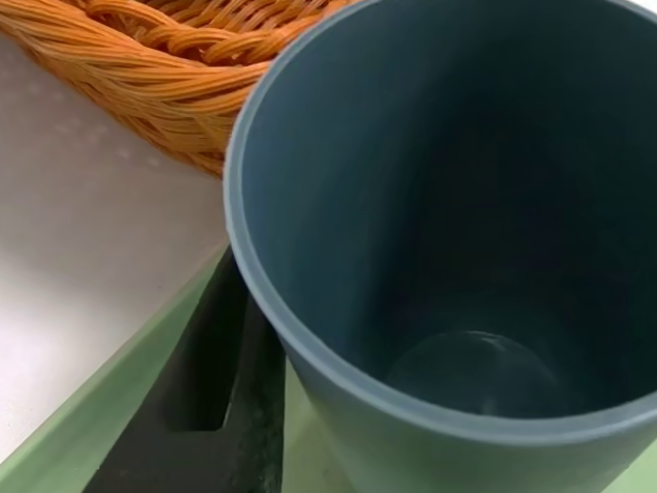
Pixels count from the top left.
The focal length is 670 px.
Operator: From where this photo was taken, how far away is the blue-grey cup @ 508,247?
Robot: 5.7 inches
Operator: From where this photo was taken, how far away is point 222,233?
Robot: 8.4 inches
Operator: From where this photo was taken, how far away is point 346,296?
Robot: 5.5 inches
